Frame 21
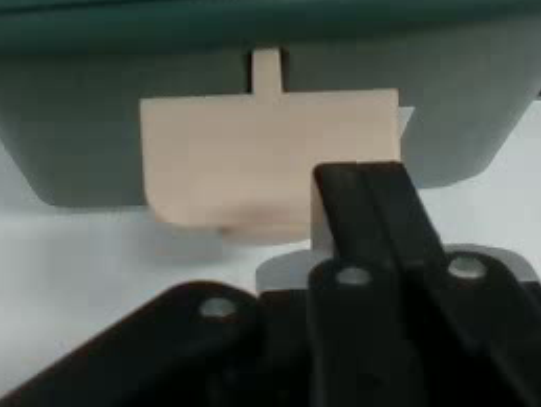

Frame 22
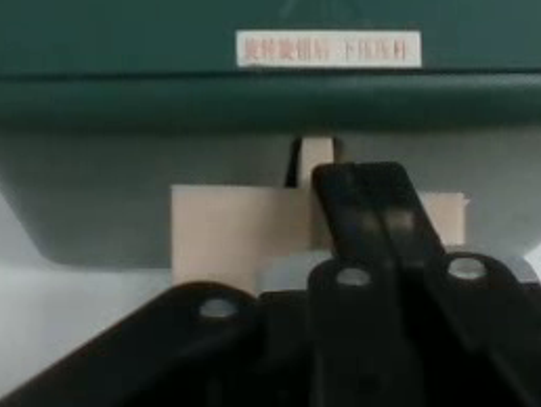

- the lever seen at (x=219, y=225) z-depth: 8 inches
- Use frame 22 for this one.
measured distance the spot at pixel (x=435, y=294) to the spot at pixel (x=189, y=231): 3 inches
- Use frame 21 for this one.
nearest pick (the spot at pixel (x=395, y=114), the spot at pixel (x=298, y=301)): the spot at pixel (x=298, y=301)
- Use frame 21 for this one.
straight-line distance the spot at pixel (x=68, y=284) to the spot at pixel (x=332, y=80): 6 inches
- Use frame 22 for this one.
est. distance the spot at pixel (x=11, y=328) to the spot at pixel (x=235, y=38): 7 inches
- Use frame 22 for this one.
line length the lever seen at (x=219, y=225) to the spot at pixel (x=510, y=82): 2 inches
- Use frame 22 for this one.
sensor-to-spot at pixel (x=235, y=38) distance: 8 inches
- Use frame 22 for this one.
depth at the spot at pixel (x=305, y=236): 8 inches
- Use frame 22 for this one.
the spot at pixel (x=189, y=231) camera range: 8 inches
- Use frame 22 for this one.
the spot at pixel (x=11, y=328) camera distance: 14 inches
